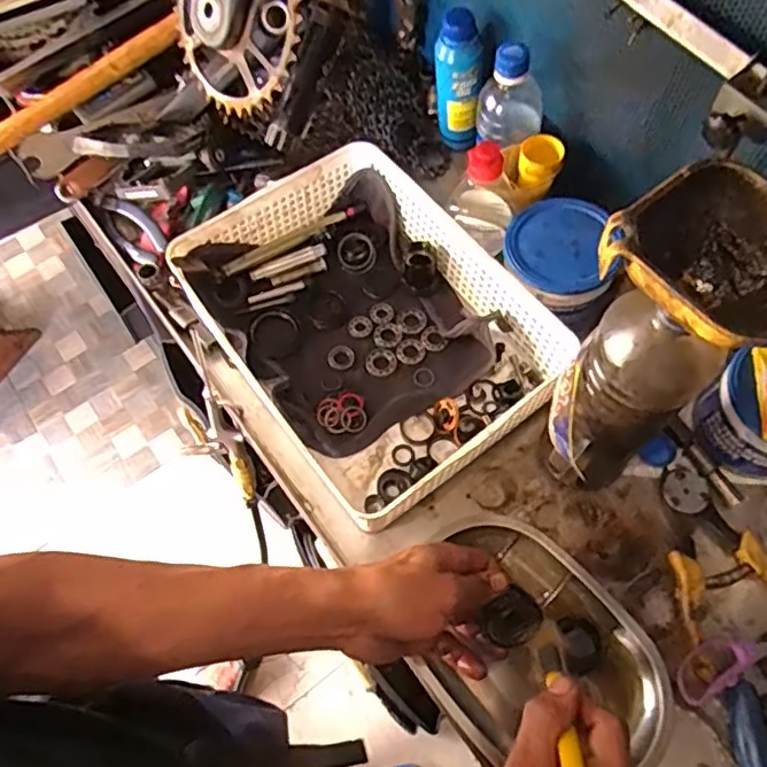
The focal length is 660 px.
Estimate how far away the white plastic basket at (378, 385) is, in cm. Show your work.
Endpoints: (254, 192), (472, 463)
Actual span ≈ 33.2 cm
Span in the image = √((472 − 254)² + (463 − 192)²) = 348 px
Distance from the camera = focal length × actual span ÷ span in the image = 660 × 33.2 ÷ 348 = 63.0 cm
